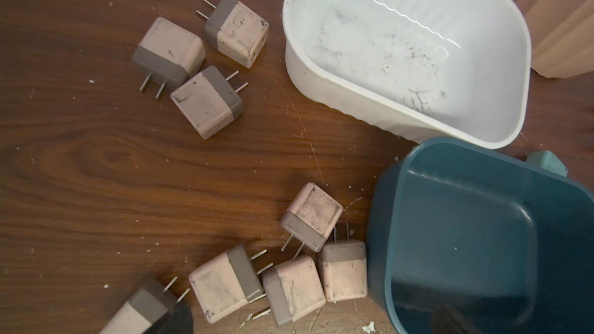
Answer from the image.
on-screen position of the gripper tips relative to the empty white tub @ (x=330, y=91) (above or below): Below
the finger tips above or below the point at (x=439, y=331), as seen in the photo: Above
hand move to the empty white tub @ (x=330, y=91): Right: 1.9 centimetres, up: 4.4 centimetres and forward: 15.6 centimetres
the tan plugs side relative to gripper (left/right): Left
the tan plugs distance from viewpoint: 18.8 centimetres
